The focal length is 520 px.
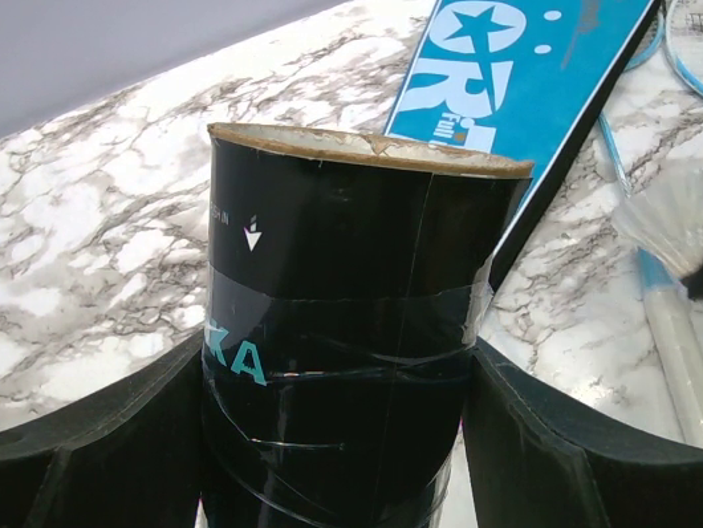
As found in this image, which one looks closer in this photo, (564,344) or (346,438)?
(346,438)

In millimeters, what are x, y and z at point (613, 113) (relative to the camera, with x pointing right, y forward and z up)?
(257, 505, 148)

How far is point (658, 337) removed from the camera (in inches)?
14.64

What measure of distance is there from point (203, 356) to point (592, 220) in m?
0.41

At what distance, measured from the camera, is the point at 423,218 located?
96 millimetres

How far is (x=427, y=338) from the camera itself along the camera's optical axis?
0.10 meters

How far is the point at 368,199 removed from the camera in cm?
9.2

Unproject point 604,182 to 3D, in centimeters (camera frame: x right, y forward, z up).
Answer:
(22.8, 46.4, 7.4)

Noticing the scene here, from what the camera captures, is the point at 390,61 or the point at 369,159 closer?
the point at 369,159

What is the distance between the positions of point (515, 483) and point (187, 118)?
584 mm

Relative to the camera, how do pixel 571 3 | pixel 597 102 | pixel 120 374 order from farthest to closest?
pixel 571 3 > pixel 597 102 > pixel 120 374

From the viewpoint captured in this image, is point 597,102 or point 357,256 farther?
point 597,102

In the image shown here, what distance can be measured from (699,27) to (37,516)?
69.7 centimetres

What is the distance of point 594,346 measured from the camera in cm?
38.7

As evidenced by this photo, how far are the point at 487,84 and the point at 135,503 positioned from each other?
1.694 ft

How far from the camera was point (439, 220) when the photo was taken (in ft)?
0.32

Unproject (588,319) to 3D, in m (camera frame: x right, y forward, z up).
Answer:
(0.185, 0.399, -0.043)

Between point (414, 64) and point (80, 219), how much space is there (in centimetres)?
38.5

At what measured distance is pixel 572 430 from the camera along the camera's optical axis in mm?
78

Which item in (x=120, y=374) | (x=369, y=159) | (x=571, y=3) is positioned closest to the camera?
(x=369, y=159)

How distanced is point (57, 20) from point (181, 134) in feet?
0.58

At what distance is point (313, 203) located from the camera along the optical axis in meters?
0.09

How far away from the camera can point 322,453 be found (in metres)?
0.10
